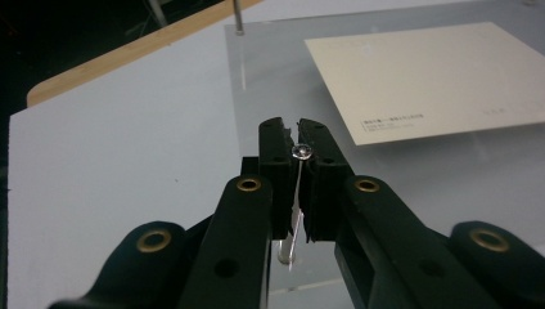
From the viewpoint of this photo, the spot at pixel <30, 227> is 9 in away.
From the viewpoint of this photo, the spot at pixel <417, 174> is 8 in away.
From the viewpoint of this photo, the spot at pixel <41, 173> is 10 in away.
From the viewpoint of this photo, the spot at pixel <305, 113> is 10 in away.
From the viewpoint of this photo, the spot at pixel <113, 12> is 63 in away.
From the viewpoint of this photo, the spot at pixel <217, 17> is 17 in away.
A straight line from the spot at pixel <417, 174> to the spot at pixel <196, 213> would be 6 in long.
